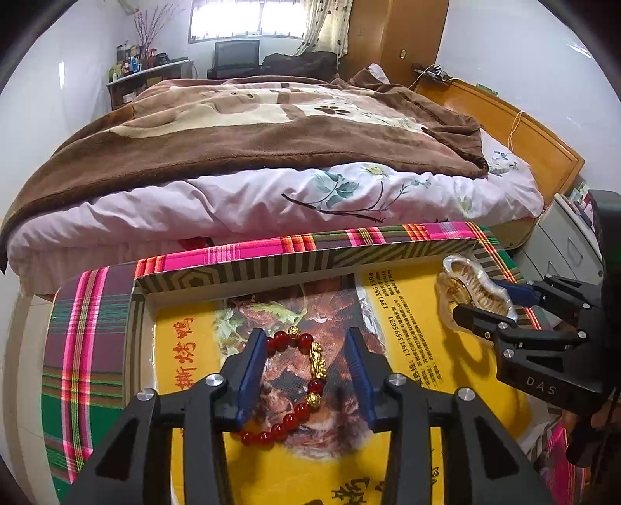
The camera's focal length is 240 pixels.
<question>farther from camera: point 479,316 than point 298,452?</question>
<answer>yes</answer>
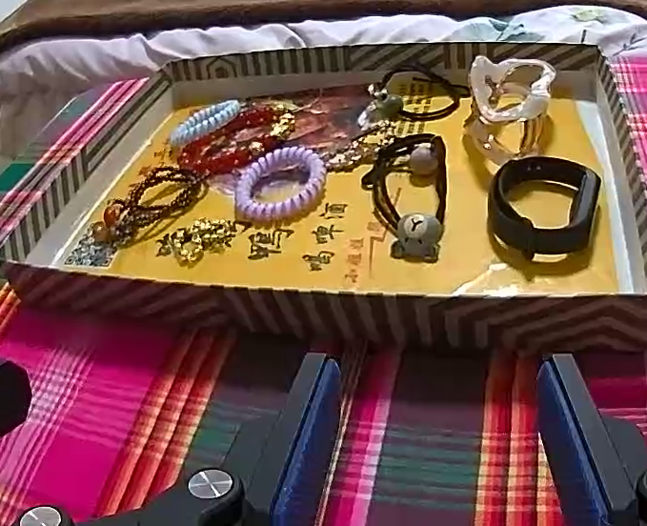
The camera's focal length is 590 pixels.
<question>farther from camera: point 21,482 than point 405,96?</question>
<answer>no</answer>
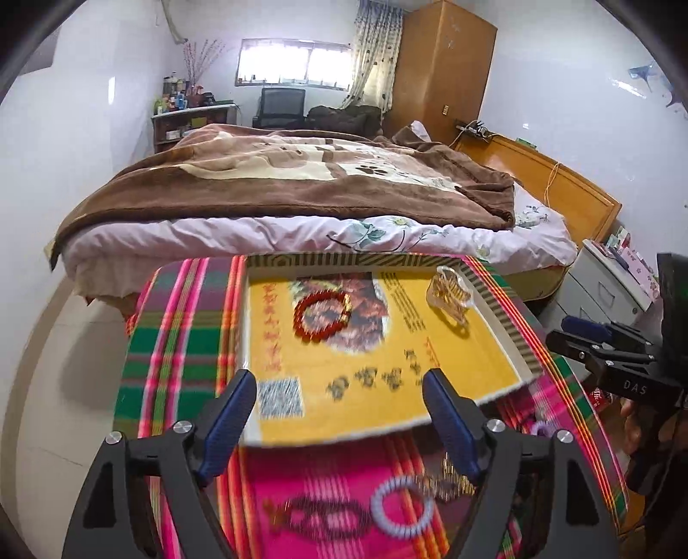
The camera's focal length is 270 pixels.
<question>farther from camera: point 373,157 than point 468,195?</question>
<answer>yes</answer>
